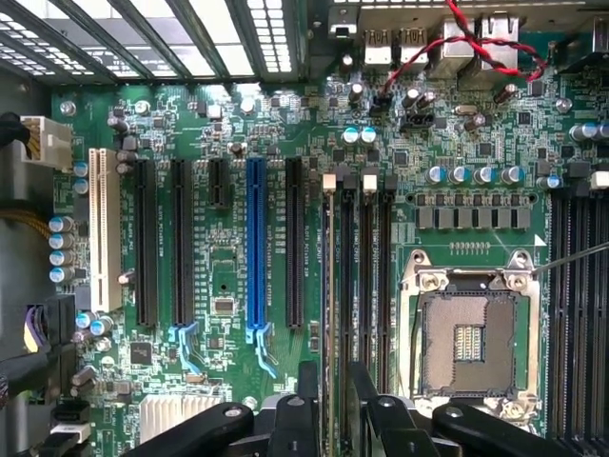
What depth would a depth sensor at the camera report for the ram near <330, 286>? (Unit: centimetres) Leave out the unit.
21

Find out if pixel <316, 200> is farther than 50cm from the camera
Yes or no?
no

Find the depth of the open CPU socket near <472, 342>. (Unit: centimetres) Leave out the unit.
20

How far away does pixel <459, 360> sit from the point where this was shot? (Unit: centimetres) Leave out the unit.
21

